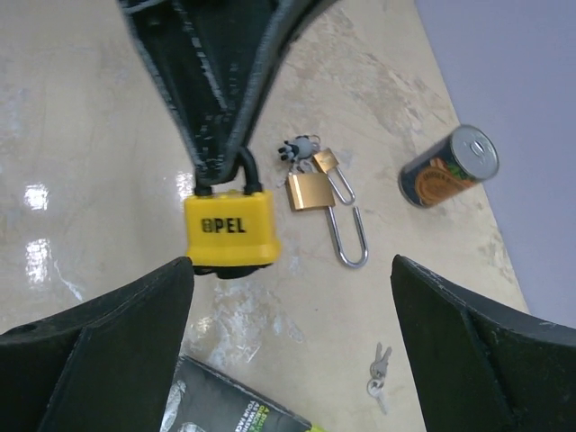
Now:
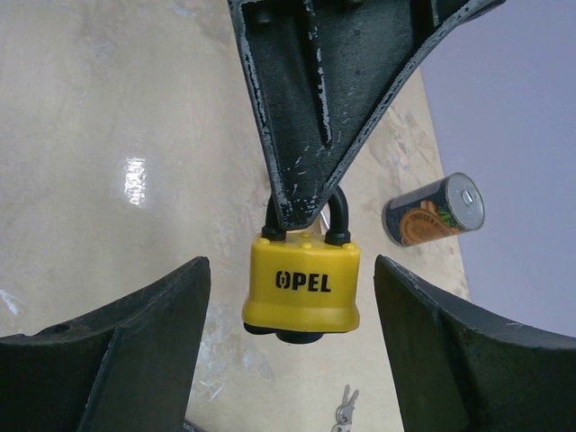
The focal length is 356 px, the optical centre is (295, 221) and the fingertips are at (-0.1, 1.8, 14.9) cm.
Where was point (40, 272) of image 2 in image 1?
[94, 265]
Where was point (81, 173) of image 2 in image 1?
[116, 181]
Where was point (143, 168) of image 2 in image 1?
[166, 169]
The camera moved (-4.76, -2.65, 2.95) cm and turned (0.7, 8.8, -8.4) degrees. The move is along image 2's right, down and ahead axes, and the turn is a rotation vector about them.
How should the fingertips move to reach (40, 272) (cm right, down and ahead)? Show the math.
In image 1: (94, 265)
Lens distortion: small
Without the rotation = (94, 265) rotated by (-0.7, -8.8, 8.4) degrees = (9, 237)
Shift in y = 237 - 272 = -35 px
Pixels from centre = 237 - 221 = 16 px
Depth = (focal length · move down - pixels from centre · move ahead) / shift = (356 · (-2.65) - 16 · 2.95) / (-35) = (-943.4 - 47.2) / (-35) = -990.6 / (-35) = 28.3 cm
Right of the camera ≈ -20.6 cm
Down from the camera ≈ 4.1 cm
From the fingertips = (right, down, depth) - fingertips = (-20.6, 4.1, 28.3) - (-0.1, 1.8, 14.9) = (-20.5, 2.3, 13.4) cm
Is that point where the fingertips would close? no
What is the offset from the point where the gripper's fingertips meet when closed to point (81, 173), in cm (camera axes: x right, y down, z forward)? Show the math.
In image 1: (116, 181)
Lens distortion: small
Without the rotation = (116, 181) rotated by (-0.7, -8.8, 8.4) degrees = (50, 149)
Shift in x = 50 - 81 = -31 px
Pixels from centre = 50 - 295 = -245 px
Depth = (focal length · move right - pixels from centre · move ahead) / shift = (356 · (-4.76) - (-245) · 2.95) / (-31) = (-1694.56 - (-722.75)) / (-31) = -971.81 / (-31) = 31.3 cm
Right of the camera ≈ -19.1 cm
Down from the camera ≈ -4.3 cm
From the fingertips = (right, down, depth) - fingertips = (-19.1, -4.3, 31.3) - (-0.1, 1.8, 14.9) = (-19.0, -6.1, 16.4) cm
Is that point where the fingertips would close? no
